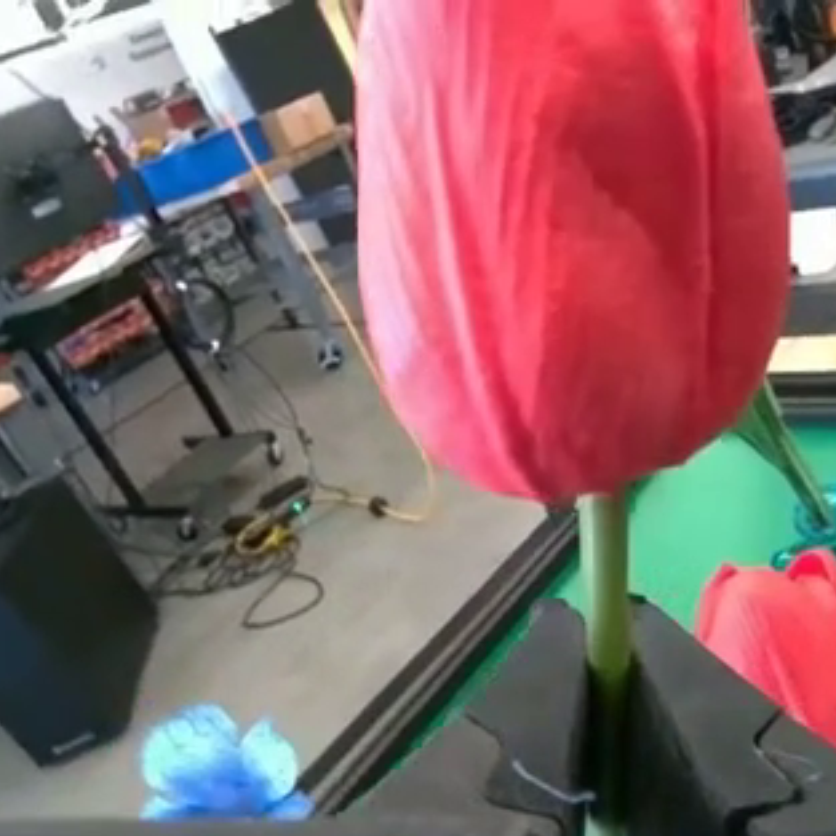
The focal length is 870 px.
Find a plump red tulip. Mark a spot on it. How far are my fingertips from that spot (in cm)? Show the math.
Where the fingertips would meet: pixel (595, 640), depth ≈ 11.0 cm
Plump red tulip: pixel (572, 228), depth ≈ 7.5 cm
Ahead = object depth − fingertip depth = 7.5 − 11.0 = -3.5 cm
Right of the fingertips ≈ -0.5 cm
Down from the fingertips ≈ -4.2 cm
Straight-line distance = √(ahead² + right² + down²) = √((-3.5)² + (-0.5)² + (-4.2)²) = 5.5 cm
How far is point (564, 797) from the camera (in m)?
0.06
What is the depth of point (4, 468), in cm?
287.7
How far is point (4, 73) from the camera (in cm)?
503.7
